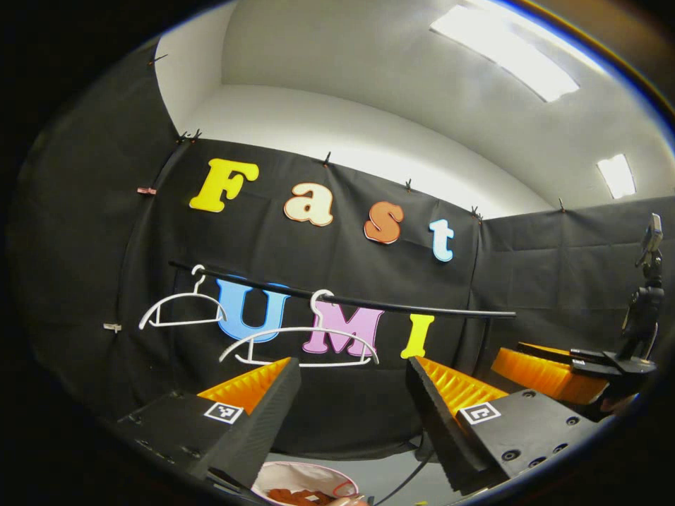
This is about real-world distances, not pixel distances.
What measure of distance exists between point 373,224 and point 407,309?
0.748 metres

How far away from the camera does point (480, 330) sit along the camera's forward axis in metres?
0.994

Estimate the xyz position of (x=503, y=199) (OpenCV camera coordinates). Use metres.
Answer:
(1.621, -0.613, 1.725)

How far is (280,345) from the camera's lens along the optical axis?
0.858 metres

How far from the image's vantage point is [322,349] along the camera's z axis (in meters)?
0.895

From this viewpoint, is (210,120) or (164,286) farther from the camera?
(210,120)

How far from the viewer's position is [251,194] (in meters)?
0.994

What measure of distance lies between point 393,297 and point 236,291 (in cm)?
69.9

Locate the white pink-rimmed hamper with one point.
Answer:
[299,477]

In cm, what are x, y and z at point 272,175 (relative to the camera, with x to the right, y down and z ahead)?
(-33.6, -44.4, 105.1)

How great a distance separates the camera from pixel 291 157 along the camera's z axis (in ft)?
3.664

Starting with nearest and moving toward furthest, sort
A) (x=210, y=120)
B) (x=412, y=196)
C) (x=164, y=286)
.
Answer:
(x=164, y=286) → (x=412, y=196) → (x=210, y=120)

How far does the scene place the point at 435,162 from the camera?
1694mm

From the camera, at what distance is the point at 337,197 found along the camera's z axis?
43.08 inches

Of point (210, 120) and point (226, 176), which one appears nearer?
point (226, 176)

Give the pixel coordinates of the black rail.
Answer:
[399, 308]

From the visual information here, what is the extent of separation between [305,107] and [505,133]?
6.589 feet

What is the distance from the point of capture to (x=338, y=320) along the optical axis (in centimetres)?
94.2

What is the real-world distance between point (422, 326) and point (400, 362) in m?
0.234
